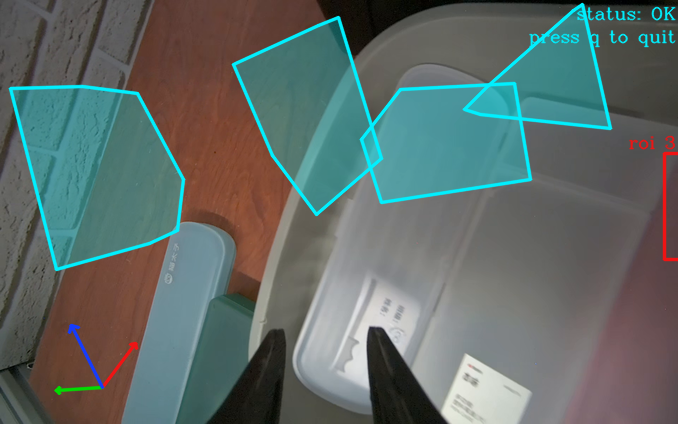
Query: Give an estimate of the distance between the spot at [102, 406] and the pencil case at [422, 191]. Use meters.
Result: About 0.397 m.
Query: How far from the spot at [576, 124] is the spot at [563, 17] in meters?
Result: About 0.057 m.
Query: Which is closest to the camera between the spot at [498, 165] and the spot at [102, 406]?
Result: The spot at [498, 165].
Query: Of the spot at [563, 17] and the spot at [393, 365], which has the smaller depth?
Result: The spot at [393, 365].
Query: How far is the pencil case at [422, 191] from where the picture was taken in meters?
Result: About 0.156 m.
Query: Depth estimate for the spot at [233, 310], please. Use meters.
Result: About 0.202 m.
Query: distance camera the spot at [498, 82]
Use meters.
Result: About 0.145 m.
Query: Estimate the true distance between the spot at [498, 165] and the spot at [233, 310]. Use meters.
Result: About 0.220 m.
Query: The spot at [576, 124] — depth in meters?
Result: About 0.135 m.
